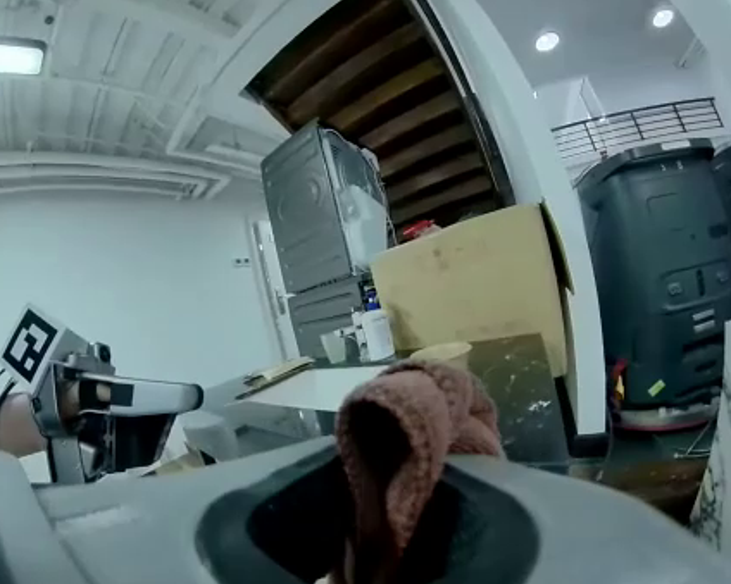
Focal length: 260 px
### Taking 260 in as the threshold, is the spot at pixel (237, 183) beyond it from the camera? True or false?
False

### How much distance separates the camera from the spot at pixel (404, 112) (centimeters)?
185 cm

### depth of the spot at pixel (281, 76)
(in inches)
62 in

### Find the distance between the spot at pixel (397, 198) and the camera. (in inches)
98 in

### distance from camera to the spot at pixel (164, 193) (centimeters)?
217 cm

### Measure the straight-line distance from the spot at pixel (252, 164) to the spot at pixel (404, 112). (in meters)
1.55 m

